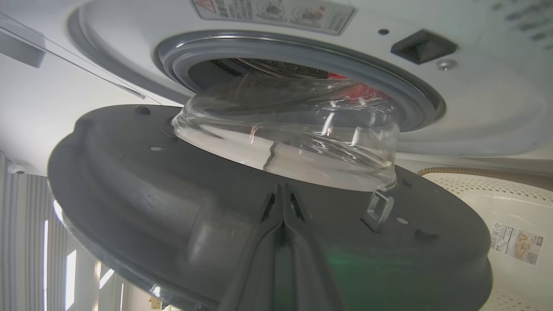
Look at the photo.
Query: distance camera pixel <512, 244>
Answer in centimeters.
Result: about 38.5 centimeters
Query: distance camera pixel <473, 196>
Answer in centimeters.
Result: about 38.2 centimeters
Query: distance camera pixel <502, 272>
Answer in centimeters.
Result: about 38.1 centimeters
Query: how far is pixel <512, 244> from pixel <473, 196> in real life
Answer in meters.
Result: about 0.129 meters
